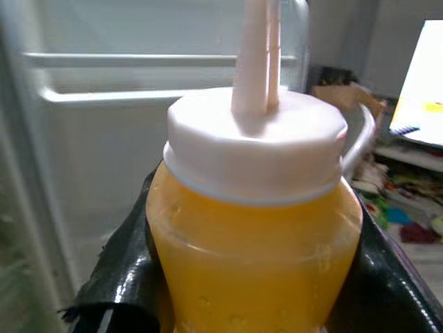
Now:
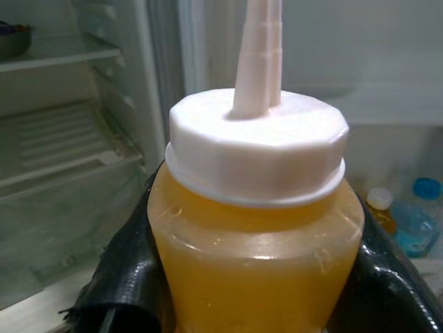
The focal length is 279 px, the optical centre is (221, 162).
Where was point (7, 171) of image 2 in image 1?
out of view
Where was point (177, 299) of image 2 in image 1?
on the gripper
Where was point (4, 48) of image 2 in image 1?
out of view
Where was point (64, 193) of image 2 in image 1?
out of view
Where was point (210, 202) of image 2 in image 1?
moved
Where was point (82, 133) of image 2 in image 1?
out of view
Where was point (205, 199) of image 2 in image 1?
moved
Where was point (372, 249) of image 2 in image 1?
on the gripper
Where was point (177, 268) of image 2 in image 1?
on the gripper
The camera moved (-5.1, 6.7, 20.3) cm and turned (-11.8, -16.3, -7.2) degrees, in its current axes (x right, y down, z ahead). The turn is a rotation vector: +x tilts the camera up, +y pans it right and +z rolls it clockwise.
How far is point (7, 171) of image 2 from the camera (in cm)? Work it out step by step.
In image 1: out of view, so can't triangulate
Depth: about 40.3 cm
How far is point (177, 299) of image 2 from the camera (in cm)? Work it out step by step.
In image 1: it moves with the camera, so can't triangulate
Depth: about 5.9 cm
